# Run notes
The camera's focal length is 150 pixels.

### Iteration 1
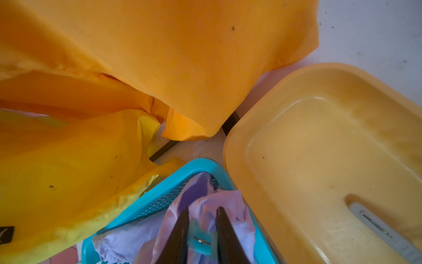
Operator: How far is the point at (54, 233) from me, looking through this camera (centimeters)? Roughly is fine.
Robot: 12

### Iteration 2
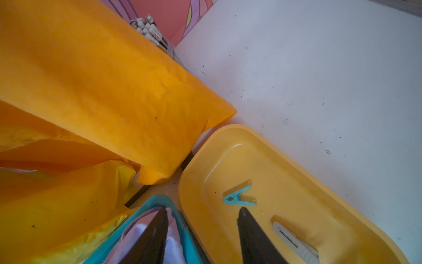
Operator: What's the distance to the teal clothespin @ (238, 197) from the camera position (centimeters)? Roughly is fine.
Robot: 26
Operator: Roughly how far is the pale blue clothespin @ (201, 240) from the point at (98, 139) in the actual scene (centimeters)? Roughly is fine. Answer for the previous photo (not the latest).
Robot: 21
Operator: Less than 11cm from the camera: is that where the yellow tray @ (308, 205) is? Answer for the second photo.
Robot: No
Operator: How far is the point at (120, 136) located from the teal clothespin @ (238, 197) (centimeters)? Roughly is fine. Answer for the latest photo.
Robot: 21
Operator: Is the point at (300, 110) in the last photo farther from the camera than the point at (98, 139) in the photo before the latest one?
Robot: Yes
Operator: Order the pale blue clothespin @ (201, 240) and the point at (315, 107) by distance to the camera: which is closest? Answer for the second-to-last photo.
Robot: pale blue clothespin @ (201, 240)
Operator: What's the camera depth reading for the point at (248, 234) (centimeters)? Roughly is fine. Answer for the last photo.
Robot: 8
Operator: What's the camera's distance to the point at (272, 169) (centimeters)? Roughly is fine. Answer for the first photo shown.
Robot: 22
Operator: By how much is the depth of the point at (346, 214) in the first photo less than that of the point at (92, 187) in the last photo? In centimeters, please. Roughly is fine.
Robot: 10
